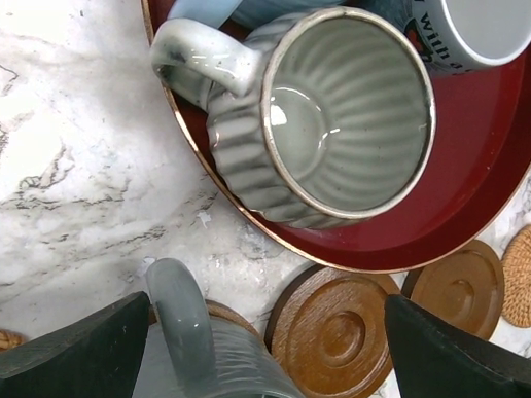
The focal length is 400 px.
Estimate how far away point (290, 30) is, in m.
0.15
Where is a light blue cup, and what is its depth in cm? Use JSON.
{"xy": [252, 14], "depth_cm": 19.2}
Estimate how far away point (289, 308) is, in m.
0.25
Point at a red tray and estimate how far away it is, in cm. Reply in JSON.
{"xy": [494, 112], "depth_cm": 31.2}
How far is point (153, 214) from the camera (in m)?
0.22
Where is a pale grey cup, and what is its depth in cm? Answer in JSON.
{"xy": [318, 105], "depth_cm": 23.7}
